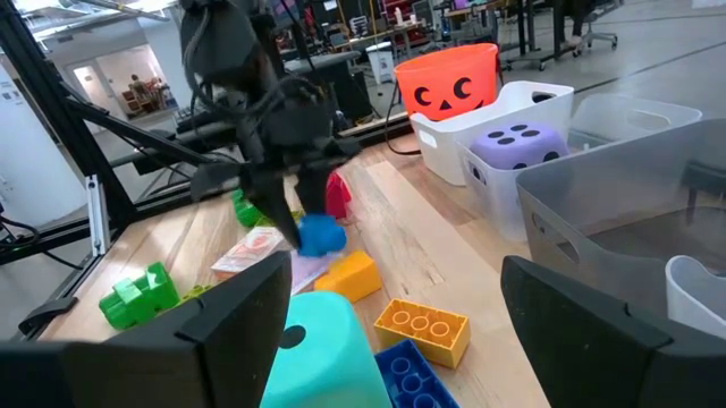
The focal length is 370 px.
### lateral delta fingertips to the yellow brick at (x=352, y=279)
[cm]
2.2 centimeters to the left

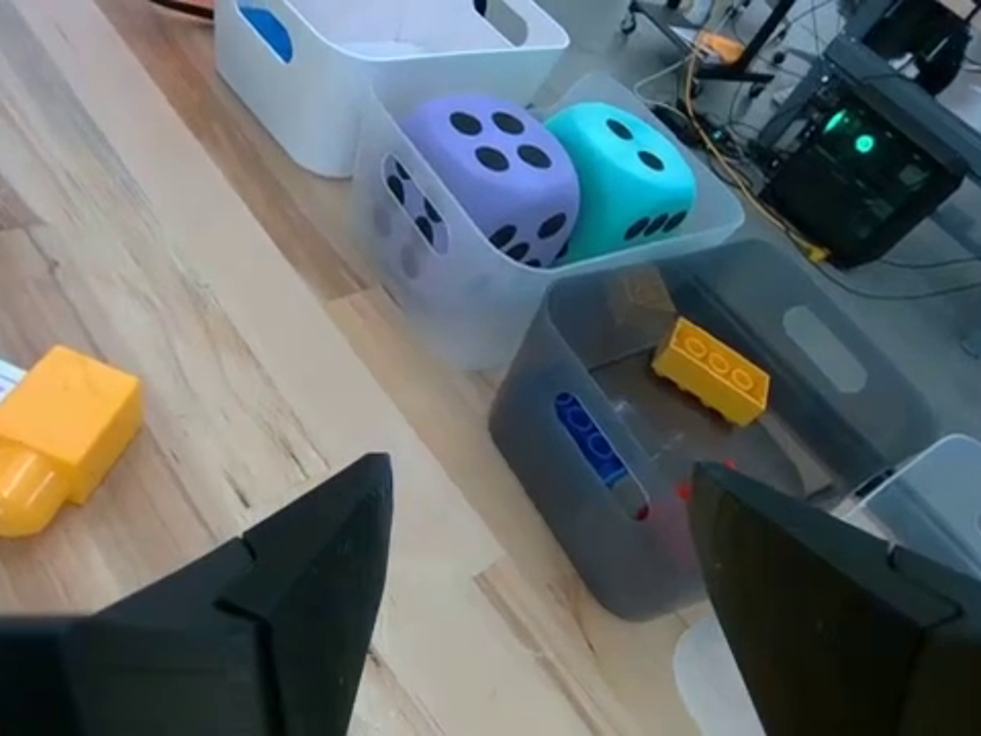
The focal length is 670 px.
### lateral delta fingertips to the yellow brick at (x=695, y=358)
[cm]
10.8 centimeters to the right

